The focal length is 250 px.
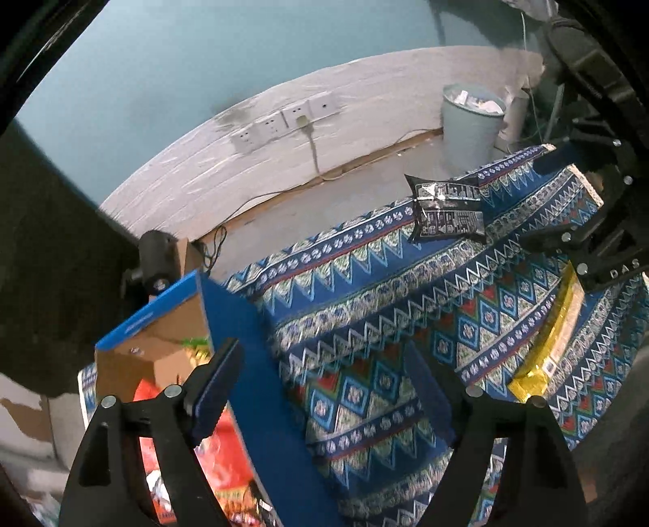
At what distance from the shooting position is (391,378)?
0.23 m

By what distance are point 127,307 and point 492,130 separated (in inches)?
51.62

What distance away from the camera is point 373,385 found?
9.01 inches

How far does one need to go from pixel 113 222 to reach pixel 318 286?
0.82m

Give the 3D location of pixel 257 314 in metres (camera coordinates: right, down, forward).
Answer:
(-0.076, 0.049, 0.283)

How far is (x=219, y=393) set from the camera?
0.08 metres

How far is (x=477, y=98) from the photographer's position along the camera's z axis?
0.57 meters

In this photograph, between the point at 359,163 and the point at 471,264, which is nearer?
the point at 471,264

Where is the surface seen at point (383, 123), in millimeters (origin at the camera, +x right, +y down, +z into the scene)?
(218, -540, 761)

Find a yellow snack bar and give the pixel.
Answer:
(547, 348)

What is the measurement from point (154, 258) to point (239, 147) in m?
0.45

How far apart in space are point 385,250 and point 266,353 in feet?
0.60

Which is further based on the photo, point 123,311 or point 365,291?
point 123,311

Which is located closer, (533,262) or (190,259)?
(533,262)

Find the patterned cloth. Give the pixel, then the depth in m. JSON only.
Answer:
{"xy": [365, 324], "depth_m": 0.261}

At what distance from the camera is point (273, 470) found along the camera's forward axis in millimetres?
136

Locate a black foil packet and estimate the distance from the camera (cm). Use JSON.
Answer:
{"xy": [445, 212], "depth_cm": 26.3}

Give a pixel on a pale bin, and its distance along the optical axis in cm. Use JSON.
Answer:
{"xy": [470, 126], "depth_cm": 59.0}

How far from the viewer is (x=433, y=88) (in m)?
0.67

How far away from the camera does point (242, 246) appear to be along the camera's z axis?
2.824 ft

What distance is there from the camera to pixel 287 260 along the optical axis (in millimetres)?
301
